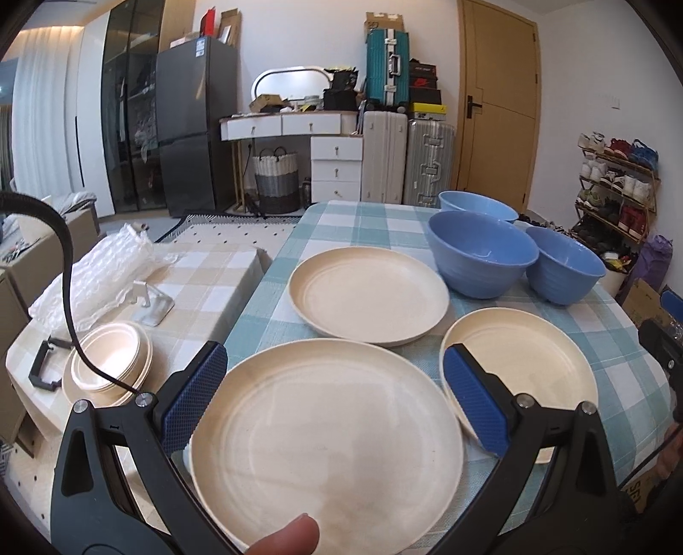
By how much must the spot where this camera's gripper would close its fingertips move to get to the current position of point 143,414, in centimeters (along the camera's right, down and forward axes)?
(-5.7, 1.0, -7.8)

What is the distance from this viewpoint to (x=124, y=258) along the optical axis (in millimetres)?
514

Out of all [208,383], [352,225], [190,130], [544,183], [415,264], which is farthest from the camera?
[544,183]

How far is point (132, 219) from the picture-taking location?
7.687 ft

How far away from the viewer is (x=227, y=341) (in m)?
0.314

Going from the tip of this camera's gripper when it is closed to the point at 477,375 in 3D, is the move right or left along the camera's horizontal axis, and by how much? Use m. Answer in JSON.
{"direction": "right", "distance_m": 0.052}

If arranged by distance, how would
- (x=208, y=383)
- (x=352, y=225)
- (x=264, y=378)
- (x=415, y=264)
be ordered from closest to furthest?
(x=208, y=383), (x=264, y=378), (x=415, y=264), (x=352, y=225)

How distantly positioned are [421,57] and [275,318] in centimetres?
276.5

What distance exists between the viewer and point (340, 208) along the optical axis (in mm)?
777

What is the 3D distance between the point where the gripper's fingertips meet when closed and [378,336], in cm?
20.5

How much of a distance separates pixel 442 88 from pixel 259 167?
1.996m

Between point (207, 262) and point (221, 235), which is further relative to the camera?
point (221, 235)

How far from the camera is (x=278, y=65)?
195.4cm

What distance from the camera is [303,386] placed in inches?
9.69

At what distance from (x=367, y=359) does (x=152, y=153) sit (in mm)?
2905

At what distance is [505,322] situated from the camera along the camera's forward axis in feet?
0.978

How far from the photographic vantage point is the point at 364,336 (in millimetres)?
322

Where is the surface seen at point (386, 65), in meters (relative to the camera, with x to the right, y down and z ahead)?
(0.423, -1.606, 1.604)

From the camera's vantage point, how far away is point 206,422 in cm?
18.4

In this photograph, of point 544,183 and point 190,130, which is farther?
point 544,183

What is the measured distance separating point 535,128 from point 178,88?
12.627 feet

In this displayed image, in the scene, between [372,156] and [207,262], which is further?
[372,156]

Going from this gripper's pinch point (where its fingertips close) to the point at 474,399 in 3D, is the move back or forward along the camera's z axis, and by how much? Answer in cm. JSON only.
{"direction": "back", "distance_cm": 5.7}

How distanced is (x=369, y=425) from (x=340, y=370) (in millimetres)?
70

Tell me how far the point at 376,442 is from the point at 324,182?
2193 millimetres

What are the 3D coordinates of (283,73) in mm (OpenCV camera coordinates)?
(-477, -1831, 1955)

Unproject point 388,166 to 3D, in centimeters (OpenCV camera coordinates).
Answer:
(46.5, -84.1, 206.2)
